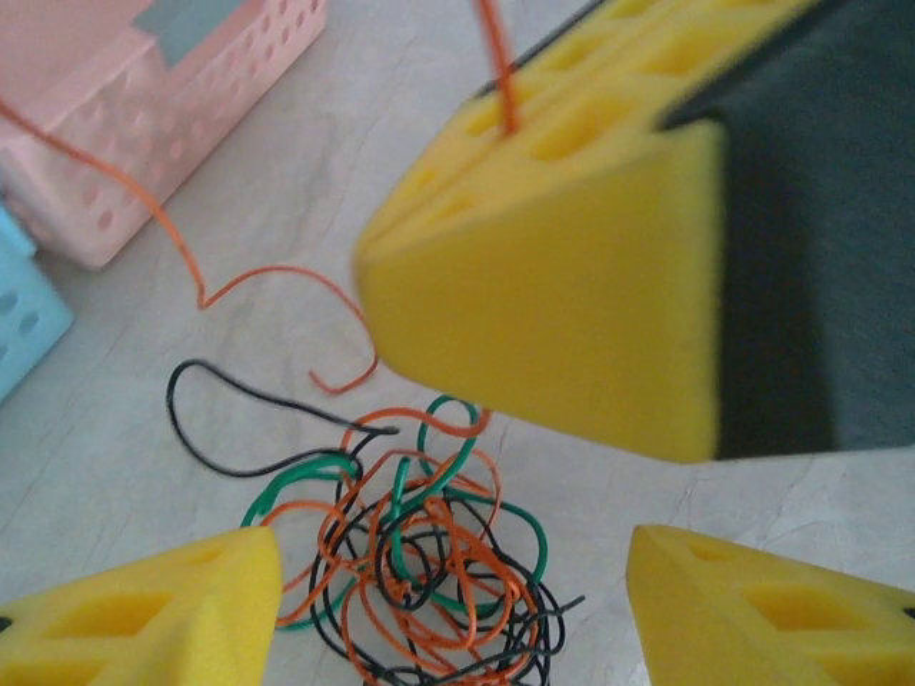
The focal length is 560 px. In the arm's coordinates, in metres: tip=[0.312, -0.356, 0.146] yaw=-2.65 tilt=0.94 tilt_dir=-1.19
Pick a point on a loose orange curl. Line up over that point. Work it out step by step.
Loose orange curl: pixel (275, 269)
Spot straight below the gripper: (405, 597)
Offset right in the picture ≈ -0.061 m
Offset up in the picture ≈ 0.134 m
Picture right, in the arm's axes = (cos(yaw), sin(yaw)) = (cos(-2.65), sin(-2.65)) = (-0.882, -0.472)
Picture up, in the arm's axes = (-sin(yaw), cos(yaw)) = (0.472, -0.882)
Move = offset right × picture right + offset up × picture up = -0.061 × (-0.882, -0.472) + 0.134 × (0.472, -0.882) = (0.117, -0.089) m
Goal = tip + move = (0.312, -0.356) + (0.117, -0.089) = (0.429, -0.445) m
Length of the move = √(0.117² + (-0.089)²) = 0.147 m
Lined up already (within 0.02 m)? 0.147 ≥ 0.02, so no
